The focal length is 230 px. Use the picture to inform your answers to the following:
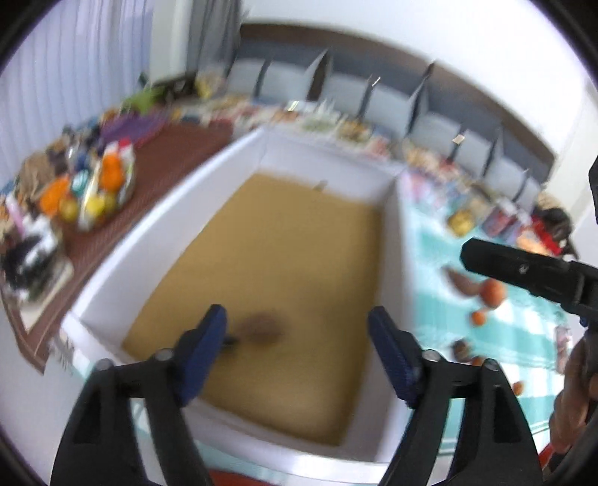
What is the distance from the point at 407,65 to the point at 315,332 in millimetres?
1546

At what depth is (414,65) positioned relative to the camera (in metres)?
0.942

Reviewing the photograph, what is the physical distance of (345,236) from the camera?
1.332 feet

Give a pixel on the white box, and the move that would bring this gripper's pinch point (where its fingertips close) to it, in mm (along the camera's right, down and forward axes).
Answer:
(157, 247), offset (-175, -35, 125)

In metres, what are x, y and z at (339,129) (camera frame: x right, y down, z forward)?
(0.212, -0.572, 1.008)

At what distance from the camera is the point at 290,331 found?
0.278 m

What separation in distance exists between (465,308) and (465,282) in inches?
2.08

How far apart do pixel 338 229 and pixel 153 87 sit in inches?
50.63

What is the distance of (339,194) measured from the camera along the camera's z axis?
48.7cm

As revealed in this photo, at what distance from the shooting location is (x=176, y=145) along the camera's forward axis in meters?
0.694

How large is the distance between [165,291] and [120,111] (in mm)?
1158

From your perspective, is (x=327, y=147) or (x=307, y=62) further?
(x=307, y=62)

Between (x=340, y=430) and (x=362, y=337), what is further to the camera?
(x=362, y=337)

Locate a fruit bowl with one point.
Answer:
[90,202]

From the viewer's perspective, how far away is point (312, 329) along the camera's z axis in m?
0.283

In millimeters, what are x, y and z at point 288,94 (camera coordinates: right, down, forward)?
(-43, -893, 1132)

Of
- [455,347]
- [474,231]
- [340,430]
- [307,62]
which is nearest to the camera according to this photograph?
[340,430]

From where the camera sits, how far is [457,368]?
6.0 cm

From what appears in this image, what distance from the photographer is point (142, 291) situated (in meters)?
0.246

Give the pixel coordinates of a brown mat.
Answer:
(123,213)
